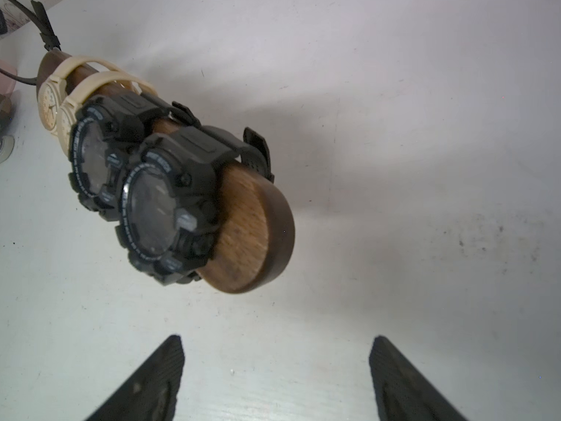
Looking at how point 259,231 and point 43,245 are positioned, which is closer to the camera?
point 259,231

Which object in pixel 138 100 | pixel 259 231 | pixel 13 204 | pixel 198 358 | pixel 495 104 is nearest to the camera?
pixel 259 231

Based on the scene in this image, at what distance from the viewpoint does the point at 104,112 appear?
121 millimetres

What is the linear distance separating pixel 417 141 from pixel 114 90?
0.641ft

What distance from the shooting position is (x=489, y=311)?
0.444 ft

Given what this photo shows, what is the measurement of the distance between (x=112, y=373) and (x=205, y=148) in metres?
0.221

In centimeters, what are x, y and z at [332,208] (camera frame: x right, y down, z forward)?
(3.6, -0.2, 17.4)

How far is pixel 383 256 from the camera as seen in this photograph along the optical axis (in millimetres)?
157

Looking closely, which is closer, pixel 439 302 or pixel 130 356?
pixel 439 302

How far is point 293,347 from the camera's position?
16.5 centimetres

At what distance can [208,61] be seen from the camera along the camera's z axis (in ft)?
0.816

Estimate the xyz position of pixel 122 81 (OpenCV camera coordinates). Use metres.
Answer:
(-0.106, -0.080, 0.161)

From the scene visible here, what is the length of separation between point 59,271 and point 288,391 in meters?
0.270

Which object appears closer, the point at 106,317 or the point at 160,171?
the point at 160,171

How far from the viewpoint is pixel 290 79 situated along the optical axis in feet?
0.684

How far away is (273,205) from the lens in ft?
0.326

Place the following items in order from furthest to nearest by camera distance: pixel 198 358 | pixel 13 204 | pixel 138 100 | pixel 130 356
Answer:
pixel 13 204 > pixel 130 356 > pixel 198 358 > pixel 138 100

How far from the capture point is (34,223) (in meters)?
0.299

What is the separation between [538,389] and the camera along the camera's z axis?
12.3cm

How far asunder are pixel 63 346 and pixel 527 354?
14.11 inches

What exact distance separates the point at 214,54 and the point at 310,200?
178 mm

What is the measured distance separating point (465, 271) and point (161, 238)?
15.9 centimetres

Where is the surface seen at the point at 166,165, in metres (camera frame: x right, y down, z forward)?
(-0.045, -0.016, 0.096)
